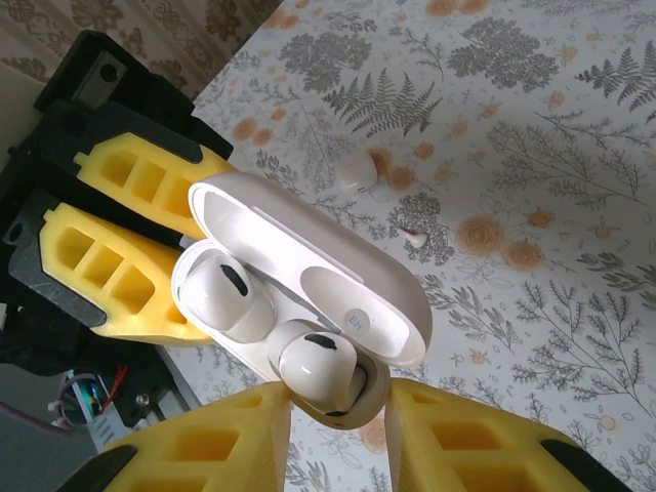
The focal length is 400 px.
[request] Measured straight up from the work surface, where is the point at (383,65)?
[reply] approx. 0 cm
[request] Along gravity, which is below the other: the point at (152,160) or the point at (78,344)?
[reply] the point at (78,344)
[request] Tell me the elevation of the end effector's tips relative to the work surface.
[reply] approx. 27 cm
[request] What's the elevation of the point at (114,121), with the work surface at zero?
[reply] approx. 30 cm
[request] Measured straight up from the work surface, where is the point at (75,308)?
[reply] approx. 29 cm
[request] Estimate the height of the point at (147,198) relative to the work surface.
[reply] approx. 29 cm
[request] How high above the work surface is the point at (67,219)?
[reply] approx. 30 cm
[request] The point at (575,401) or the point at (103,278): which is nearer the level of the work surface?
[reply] the point at (575,401)
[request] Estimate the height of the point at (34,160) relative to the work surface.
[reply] approx. 31 cm
